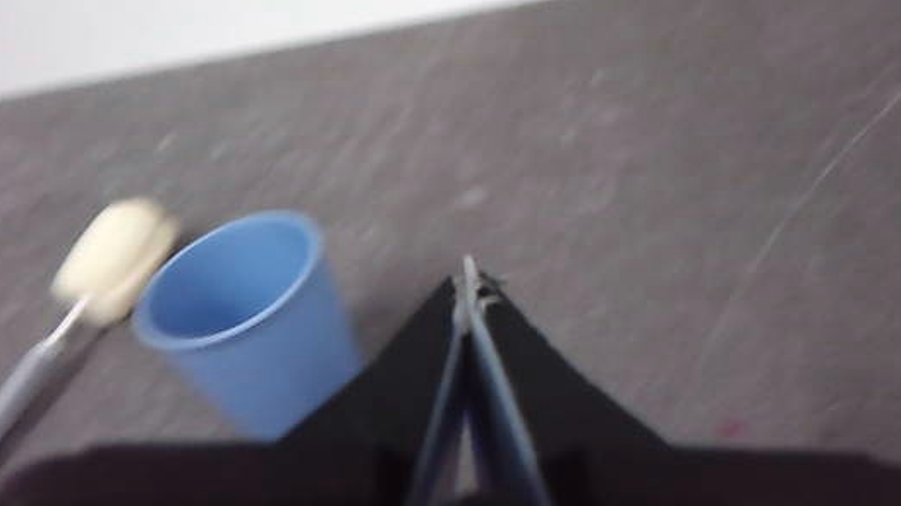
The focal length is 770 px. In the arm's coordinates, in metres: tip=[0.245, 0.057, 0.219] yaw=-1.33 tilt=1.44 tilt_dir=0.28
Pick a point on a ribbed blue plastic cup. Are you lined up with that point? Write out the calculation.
Ribbed blue plastic cup: pixel (239, 354)
Where the gripper would land if it went straight down: below the image
Offset right in the image ≈ -0.122 m
Offset up in the image ≈ 0.127 m
Image right, in the arm's axes = (cos(yaw), sin(yaw)) = (cos(-1.33), sin(-1.33)) = (0.238, -0.971)
Image up, in the arm's axes = (-sin(yaw), cos(yaw)) = (0.971, 0.238)
Move = offset right * image right + offset up * image up = -0.122 * (0.238, -0.971) + 0.127 * (0.971, 0.238) = (0.094, 0.149) m
Goal = tip + move = (0.245, 0.057) + (0.094, 0.149) = (0.339, 0.206) m
Length of the move = sqrt(0.094^2 + 0.149^2) = 0.176 m
Lined up (within 0.02 m)? 0.176 >= 0.02, so no
